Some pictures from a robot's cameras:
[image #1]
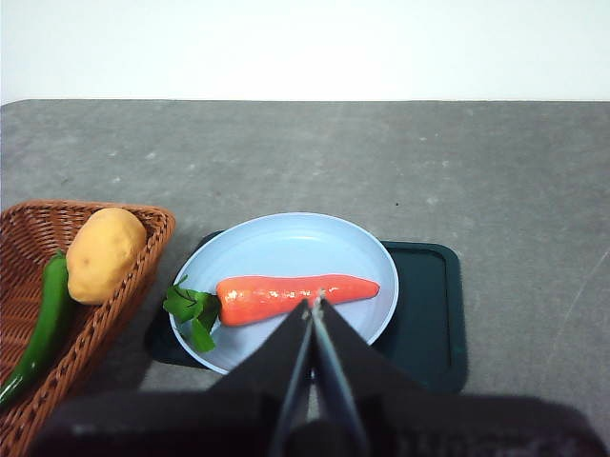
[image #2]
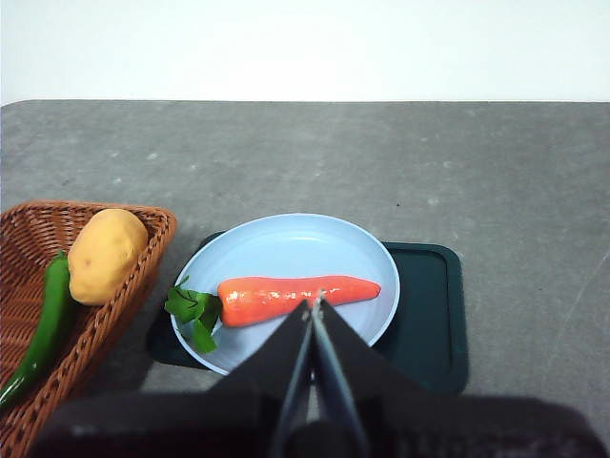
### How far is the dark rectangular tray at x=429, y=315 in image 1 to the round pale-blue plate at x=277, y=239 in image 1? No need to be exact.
7 in.

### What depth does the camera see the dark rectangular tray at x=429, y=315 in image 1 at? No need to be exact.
14 in.

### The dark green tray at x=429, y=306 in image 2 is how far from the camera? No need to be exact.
15 in.

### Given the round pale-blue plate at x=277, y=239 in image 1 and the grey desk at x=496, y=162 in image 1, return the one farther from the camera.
The grey desk.

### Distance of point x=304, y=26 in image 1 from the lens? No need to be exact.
27 in.

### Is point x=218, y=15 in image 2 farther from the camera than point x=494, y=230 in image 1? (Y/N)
Y.

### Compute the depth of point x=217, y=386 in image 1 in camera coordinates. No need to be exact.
3 in.

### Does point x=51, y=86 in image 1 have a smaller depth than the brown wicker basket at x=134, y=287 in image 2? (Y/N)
N.

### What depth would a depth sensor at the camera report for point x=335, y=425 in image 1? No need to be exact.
4 in.

